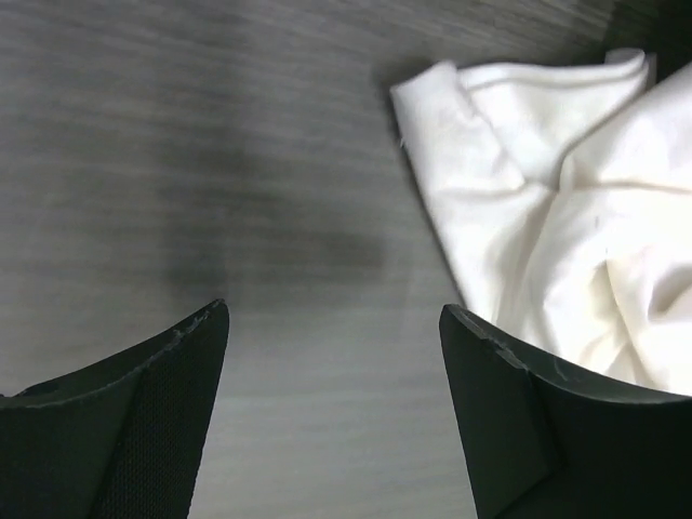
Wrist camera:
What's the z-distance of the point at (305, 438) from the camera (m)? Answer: roughly 0.185 m
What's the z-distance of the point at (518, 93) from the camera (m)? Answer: roughly 0.162 m
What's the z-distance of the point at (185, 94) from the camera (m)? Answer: roughly 0.130 m
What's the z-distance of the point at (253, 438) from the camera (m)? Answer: roughly 0.176 m
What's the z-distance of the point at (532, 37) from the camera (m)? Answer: roughly 0.164 m
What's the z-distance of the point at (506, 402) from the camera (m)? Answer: roughly 0.092 m
